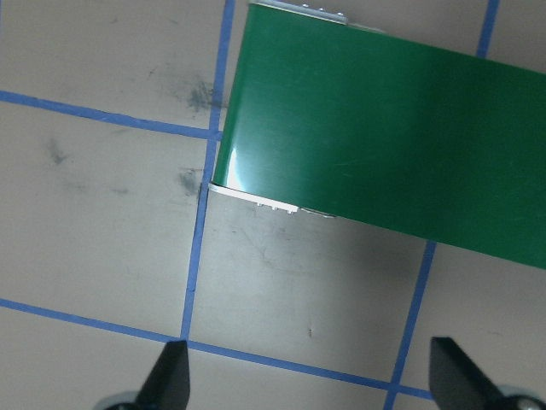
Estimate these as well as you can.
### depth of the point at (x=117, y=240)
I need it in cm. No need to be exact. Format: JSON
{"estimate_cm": 44}

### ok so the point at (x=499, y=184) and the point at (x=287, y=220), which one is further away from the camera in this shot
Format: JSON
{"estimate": "point at (x=287, y=220)"}

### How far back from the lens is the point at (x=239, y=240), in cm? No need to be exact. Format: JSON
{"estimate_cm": 43}

